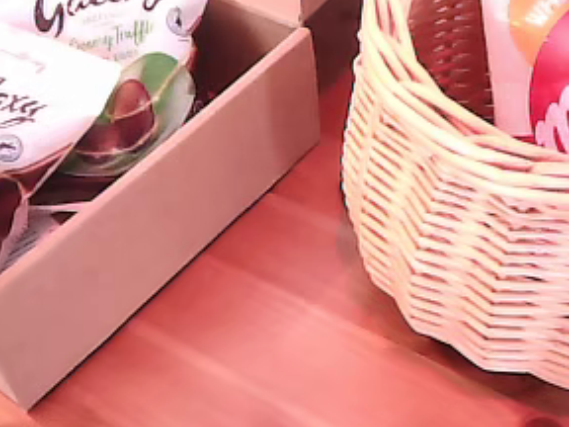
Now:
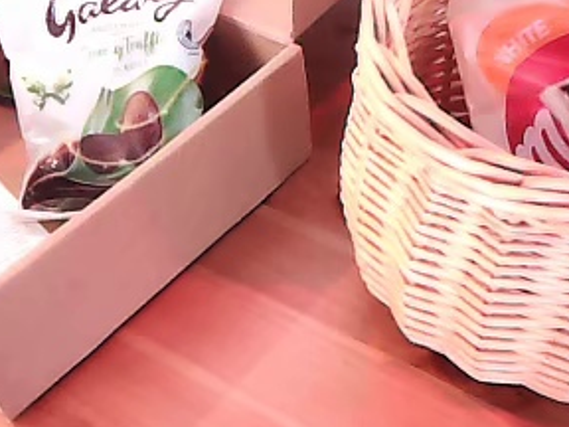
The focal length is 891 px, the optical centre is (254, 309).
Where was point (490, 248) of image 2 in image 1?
[499, 235]
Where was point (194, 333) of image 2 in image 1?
[198, 321]
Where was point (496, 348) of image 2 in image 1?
[504, 337]
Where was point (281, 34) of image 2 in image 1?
[289, 17]
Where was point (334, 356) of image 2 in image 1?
[339, 344]
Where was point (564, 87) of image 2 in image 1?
moved
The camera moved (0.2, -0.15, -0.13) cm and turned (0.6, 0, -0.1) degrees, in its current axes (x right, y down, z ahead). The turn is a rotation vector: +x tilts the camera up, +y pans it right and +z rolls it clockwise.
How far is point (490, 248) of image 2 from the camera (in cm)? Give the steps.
In image 1: (499, 235)
Lens distortion: small
Without the rotation = (499, 235) rotated by (-0.6, 0, 0.1) degrees = (499, 245)
Disparity in x = 499 - 490 = 9 px, too small to triangulate
Estimated depth ≈ 28.3 cm
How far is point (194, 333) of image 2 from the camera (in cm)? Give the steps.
In image 1: (198, 321)
Lens distortion: small
Without the rotation = (198, 321) rotated by (-0.6, 0, 0.1) degrees = (198, 330)
Disparity in x = 198 - 194 = 4 px, too small to triangulate
Estimated depth ≈ 39.6 cm
